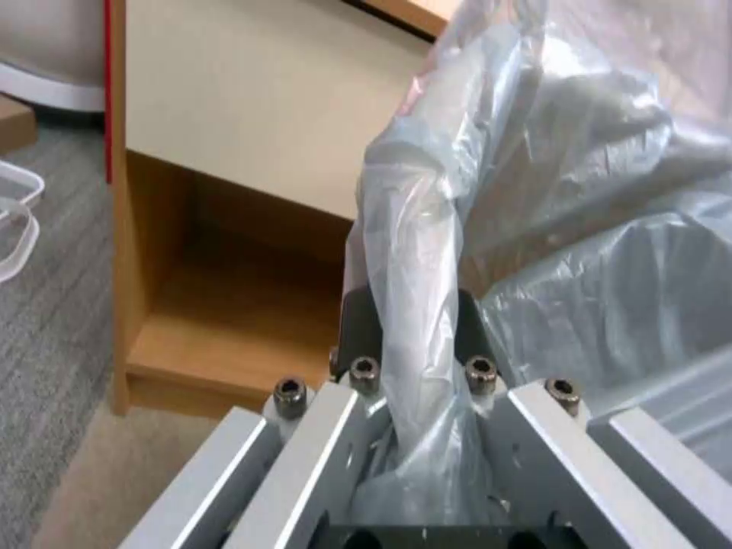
Guess how far the spot at pixel (110, 280) is from the lens. Measure in millimeters. A rough figure will do. Tell me briefly.
About 620 millimeters.
Can you tell how far the spot at pixel (183, 271) is from the camera? Measure in millimeters. A rough figure will do. Answer in a sentence.
It's about 579 millimeters away.
Depth of the spot at pixel (309, 289) from the viewer? Measure in millimeters. A rough figure will do. Tell me briefly.
Somewhere near 663 millimeters.
Which has the larger distance to the camera, the spot at pixel (301, 189) or the spot at pixel (94, 386)? Answer in a sentence.
The spot at pixel (94, 386) is the farther one.
